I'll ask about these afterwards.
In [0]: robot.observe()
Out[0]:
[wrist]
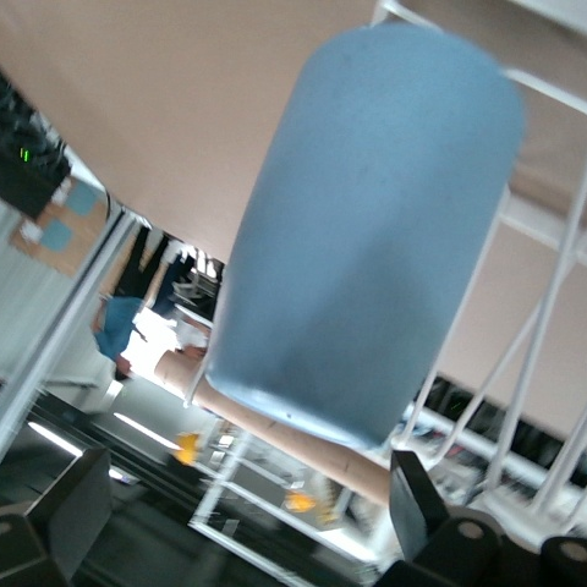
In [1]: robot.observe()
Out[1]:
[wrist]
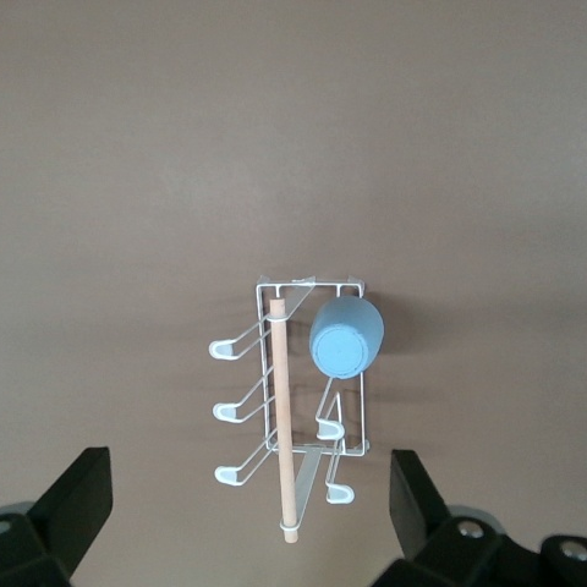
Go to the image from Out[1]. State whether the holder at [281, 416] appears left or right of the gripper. Right.
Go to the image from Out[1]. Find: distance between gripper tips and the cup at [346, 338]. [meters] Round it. 0.28 meters.
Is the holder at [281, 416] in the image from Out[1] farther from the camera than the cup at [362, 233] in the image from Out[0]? Yes.
